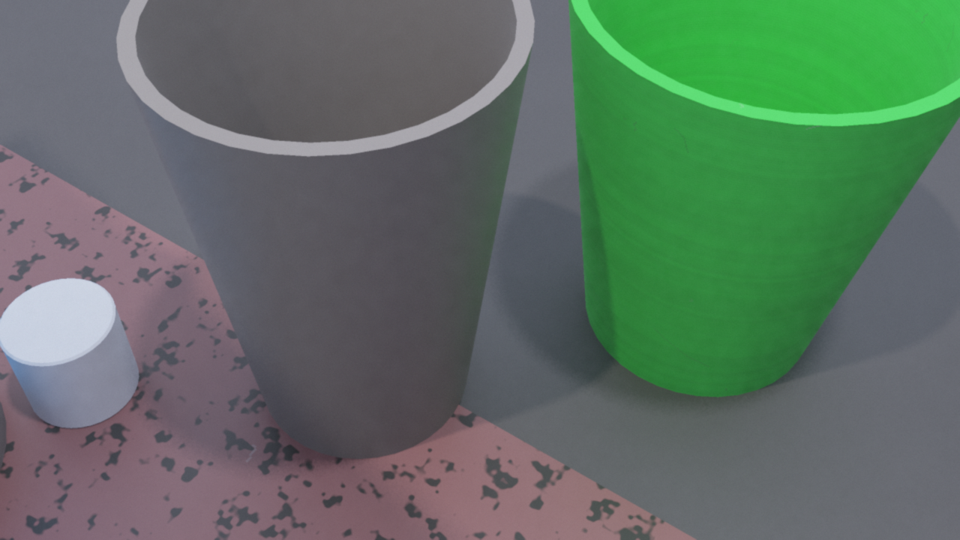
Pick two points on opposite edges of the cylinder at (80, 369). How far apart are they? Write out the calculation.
Physical size ~ 3.3 cm
Opposite edges: (38, 285), (105, 419)
Size in pixels = sqrt((105 - 38)**2 + (419 - 285)**2) = 150 px
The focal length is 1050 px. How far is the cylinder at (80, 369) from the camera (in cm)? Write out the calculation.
Distance from the camera = focal length * physical size / size in pixels = 1050 * 3.3 / 150 = 23.1 cm
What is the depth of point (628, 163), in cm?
19.9
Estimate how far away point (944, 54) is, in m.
0.208
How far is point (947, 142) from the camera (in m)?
0.313
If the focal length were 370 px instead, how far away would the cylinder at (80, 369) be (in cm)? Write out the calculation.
Distance from the camera = focal length * physical size / size in pixels = 370 * 3.3 / 150 = 8.1 cm
